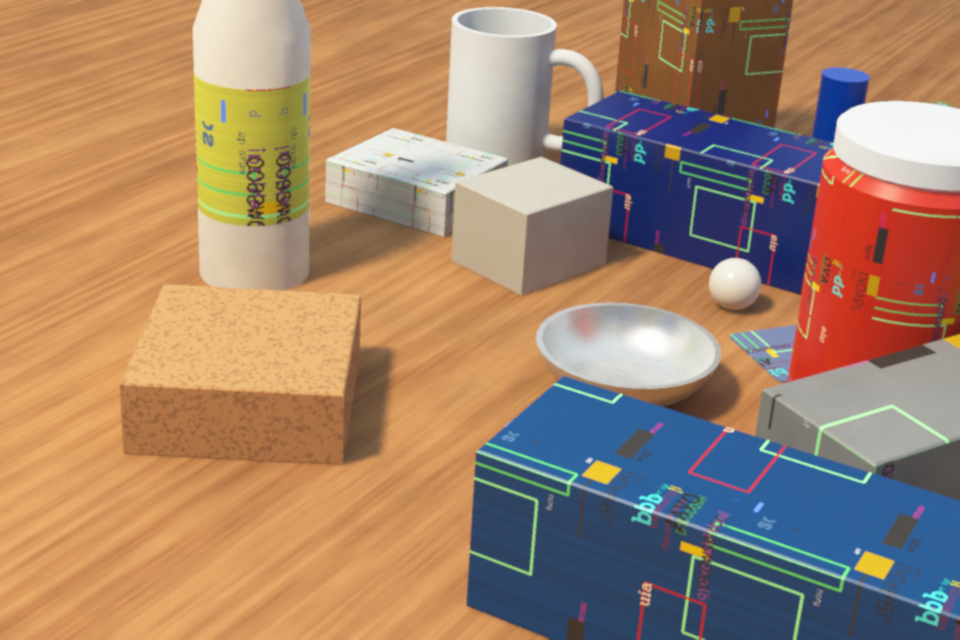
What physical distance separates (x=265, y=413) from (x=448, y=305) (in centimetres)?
18.5

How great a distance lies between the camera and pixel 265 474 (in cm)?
68.2

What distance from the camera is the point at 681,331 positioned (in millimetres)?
786

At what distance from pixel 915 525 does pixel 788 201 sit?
345 mm

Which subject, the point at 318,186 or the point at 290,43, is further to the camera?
the point at 318,186

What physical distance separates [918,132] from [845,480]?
189 millimetres

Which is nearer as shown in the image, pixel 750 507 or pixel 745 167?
pixel 750 507

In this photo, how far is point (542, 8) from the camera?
1.39m

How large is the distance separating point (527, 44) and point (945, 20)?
61.4cm

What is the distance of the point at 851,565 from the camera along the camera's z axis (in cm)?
52.1

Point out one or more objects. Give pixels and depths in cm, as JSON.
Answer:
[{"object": "box", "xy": [405, 178], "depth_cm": 92.6}, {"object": "block", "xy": [531, 224], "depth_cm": 84.0}]

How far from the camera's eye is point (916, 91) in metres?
1.23

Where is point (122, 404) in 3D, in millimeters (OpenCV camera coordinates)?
(-155, 37, 679)

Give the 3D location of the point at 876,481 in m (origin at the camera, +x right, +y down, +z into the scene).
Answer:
(0.144, 0.059, 0.569)

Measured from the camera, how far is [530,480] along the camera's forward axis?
0.57 metres

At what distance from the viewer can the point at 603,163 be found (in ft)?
3.01

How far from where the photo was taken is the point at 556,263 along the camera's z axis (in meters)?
0.87
